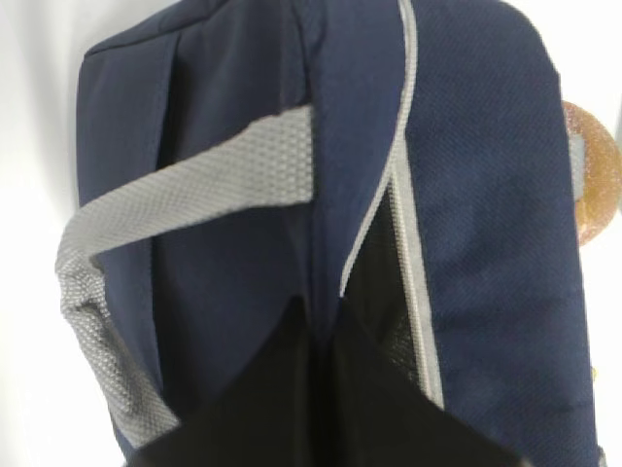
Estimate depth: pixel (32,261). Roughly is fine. Around 281 mm
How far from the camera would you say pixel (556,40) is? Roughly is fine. Around 417 mm
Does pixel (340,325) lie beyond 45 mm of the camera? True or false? True
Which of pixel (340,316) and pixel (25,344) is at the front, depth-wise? Pixel (340,316)
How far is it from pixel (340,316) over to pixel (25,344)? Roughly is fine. Around 253 mm
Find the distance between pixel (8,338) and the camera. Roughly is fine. Around 278 mm
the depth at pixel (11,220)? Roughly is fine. Around 276 mm
